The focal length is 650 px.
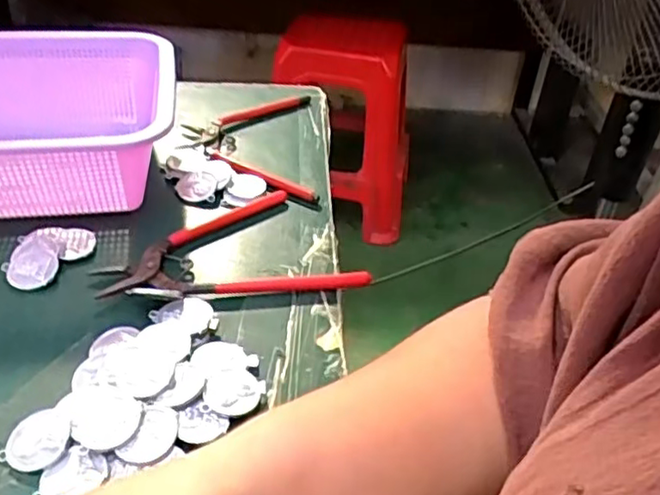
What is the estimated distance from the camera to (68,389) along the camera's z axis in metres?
0.329

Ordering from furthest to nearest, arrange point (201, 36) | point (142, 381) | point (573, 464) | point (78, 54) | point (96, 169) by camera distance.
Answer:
point (201, 36) > point (78, 54) > point (96, 169) > point (142, 381) > point (573, 464)

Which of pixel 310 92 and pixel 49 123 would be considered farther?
pixel 310 92

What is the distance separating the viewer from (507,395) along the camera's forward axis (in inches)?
11.44

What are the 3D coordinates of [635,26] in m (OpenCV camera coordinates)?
(0.334, -0.242, 0.710)

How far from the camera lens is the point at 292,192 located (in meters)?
0.488

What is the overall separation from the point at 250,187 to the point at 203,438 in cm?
22.0

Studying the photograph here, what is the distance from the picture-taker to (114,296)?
1.252 ft

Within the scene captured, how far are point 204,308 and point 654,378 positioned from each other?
25.1cm

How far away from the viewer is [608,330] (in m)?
0.237

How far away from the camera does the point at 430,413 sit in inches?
10.89

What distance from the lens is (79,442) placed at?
0.991ft

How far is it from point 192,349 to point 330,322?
0.272ft

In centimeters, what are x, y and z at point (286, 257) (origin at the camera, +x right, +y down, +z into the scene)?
(-2.9, 0.7, 43.6)

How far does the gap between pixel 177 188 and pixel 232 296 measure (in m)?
0.129

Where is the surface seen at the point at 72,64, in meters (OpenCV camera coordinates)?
(-0.210, -0.150, 0.530)

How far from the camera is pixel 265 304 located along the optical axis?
0.395 meters

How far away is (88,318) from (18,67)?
0.265 meters

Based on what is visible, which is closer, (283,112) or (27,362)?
(27,362)

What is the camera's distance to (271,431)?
24.6 cm

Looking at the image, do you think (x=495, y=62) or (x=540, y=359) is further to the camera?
(x=495, y=62)

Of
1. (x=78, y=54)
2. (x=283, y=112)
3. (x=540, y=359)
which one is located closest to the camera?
(x=540, y=359)

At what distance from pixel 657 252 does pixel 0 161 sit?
1.176 feet
